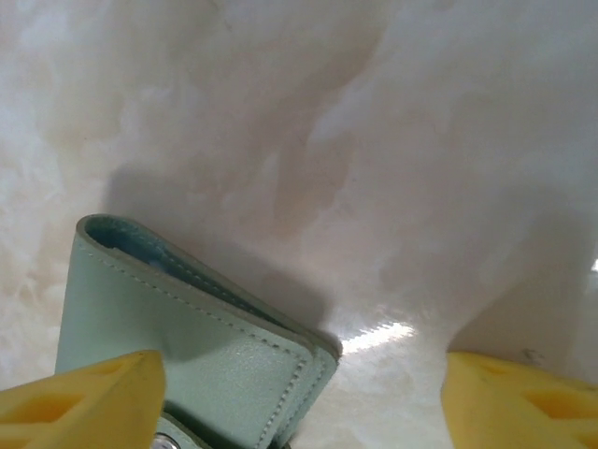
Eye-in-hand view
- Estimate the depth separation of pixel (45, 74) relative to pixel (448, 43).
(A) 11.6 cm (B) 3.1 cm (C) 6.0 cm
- B
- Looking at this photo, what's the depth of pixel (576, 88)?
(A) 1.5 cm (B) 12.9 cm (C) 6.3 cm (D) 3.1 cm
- C
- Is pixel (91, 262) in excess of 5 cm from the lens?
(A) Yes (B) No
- A
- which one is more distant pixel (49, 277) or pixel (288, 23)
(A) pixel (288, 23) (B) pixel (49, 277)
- B
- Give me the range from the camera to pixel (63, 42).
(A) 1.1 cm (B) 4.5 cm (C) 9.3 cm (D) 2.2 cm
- C
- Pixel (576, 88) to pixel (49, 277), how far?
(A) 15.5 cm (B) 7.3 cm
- A
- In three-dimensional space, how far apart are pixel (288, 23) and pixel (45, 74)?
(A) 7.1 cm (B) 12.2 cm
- A
